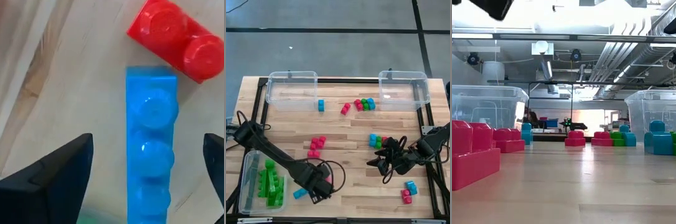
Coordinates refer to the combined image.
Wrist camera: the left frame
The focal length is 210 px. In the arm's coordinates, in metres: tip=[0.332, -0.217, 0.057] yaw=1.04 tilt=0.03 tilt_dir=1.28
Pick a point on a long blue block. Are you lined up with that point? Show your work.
Long blue block: pixel (150, 141)
Where the gripper would land: (147, 130)
Gap right in the image ≈ 0.002 m
Gap up in the image ≈ -0.007 m
Image right, in the arm's axes = (cos(yaw), sin(yaw)) = (cos(1.04), sin(1.04)) = (0.506, 0.862)
Image up, in the arm's axes = (-sin(yaw), cos(yaw)) = (-0.862, 0.506)
Move = gap right × image right + gap up × image up = 0.002 × (0.506, 0.862) + (-0.007) × (-0.862, 0.506) = (0.007, -0.002) m
New position = tip + move = (0.332, -0.217) + (0.007, -0.002) = (0.339, -0.219) m
Distance to move = √(0.007² + (-0.002)²) = 0.007 m
Lined up (within 0.02 m)? 0.007 < 0.02, so yes
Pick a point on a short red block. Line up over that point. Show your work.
Short red block: pixel (180, 36)
Where the gripper would land: (147, 130)
Gap right in the image ≈ 0.019 m
Gap up in the image ≈ 0.052 m
Image right, in the arm's axes = (cos(yaw), sin(yaw)) = (cos(1.04), sin(1.04)) = (0.506, 0.862)
Image up, in the arm's axes = (-sin(yaw), cos(yaw)) = (-0.862, 0.506)
Move = gap right × image right + gap up × image up = 0.019 × (0.506, 0.862) + 0.052 × (-0.862, 0.506) = (-0.035, 0.043) m
New position = tip + move = (0.332, -0.217) + (-0.035, 0.043) = (0.297, -0.174) m
Distance to move = √((-0.035)² + 0.043²) = 0.055 m
Lined up before the move (within 0.02 m)? 0.055 ≥ 0.02, so no
